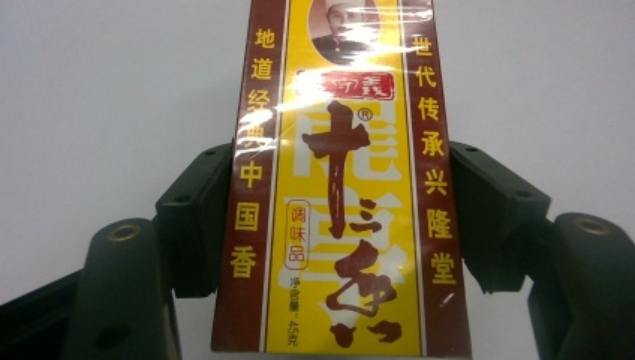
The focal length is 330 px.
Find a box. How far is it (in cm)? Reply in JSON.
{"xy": [342, 281], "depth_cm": 6.9}
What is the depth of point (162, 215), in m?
0.063
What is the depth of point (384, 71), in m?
0.086
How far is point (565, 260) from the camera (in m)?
0.053
